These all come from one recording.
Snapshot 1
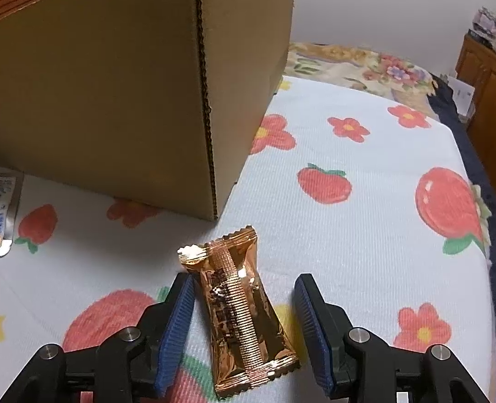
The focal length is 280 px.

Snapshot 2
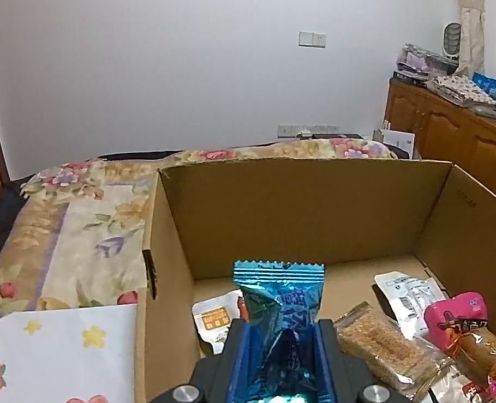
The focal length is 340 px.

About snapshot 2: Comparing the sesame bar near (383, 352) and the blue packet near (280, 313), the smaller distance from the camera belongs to the blue packet.
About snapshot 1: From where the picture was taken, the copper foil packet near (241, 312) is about 104 millimetres away.
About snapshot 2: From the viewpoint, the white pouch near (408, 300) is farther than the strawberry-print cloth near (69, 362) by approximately 47 millimetres.
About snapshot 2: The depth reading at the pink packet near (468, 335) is 219 millimetres.
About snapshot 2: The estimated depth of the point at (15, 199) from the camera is 884 millimetres.
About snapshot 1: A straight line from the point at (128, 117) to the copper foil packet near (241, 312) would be 92 millimetres long.
